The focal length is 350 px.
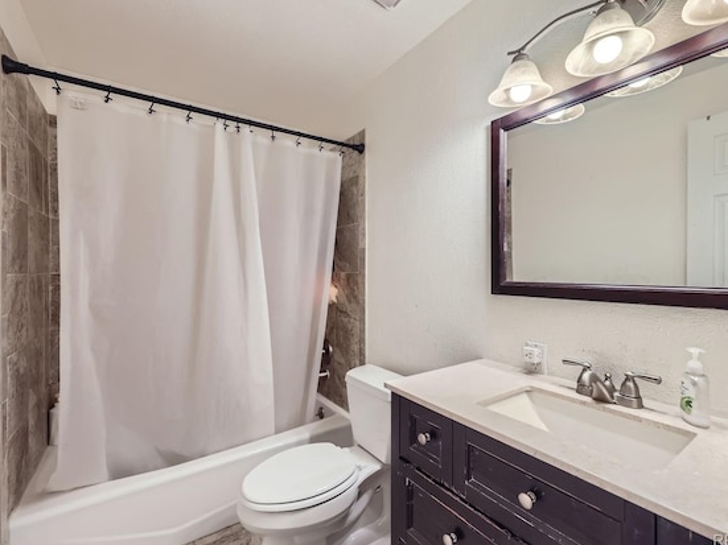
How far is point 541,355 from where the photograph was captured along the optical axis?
3.84 ft

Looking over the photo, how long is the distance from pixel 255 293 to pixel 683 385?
5.38ft

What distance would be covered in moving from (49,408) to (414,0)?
256 cm

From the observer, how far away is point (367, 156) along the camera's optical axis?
2.03 m

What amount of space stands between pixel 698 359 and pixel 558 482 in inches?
20.0

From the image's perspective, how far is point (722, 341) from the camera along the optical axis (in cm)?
81

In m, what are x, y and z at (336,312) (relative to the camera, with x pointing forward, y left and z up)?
(2.29, 0.18, -0.26)

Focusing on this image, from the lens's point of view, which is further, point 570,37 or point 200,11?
point 200,11

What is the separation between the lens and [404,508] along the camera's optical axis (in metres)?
1.03

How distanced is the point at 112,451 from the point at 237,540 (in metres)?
0.68

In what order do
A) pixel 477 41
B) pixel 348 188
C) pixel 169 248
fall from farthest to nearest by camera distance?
1. pixel 348 188
2. pixel 169 248
3. pixel 477 41

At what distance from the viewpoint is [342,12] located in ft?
4.74

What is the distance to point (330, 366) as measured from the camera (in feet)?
7.60

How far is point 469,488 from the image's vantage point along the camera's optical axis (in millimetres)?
841

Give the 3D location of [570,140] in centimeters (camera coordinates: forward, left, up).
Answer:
(112, -68, 43)

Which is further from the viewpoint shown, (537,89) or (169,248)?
(169,248)

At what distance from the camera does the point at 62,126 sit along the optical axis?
4.64 ft

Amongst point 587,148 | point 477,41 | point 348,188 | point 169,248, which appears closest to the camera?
point 587,148

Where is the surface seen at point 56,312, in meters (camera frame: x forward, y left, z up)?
(1.90, 1.62, -0.21)

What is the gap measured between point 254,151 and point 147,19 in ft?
2.15

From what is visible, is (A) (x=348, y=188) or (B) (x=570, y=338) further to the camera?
(A) (x=348, y=188)

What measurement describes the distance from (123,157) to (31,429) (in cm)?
123

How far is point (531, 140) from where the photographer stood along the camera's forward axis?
1211 mm
